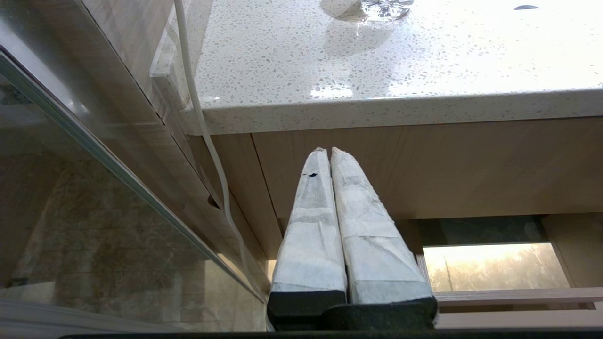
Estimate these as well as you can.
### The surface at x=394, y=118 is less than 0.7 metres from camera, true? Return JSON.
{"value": true}

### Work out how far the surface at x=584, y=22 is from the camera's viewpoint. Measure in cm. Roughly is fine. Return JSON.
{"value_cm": 31}

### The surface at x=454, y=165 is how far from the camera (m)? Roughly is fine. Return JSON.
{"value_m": 0.43}

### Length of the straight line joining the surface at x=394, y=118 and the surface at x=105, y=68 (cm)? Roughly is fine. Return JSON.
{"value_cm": 25}

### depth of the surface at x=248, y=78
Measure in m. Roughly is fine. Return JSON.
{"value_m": 0.29}

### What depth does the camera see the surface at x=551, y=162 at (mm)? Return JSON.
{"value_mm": 428}

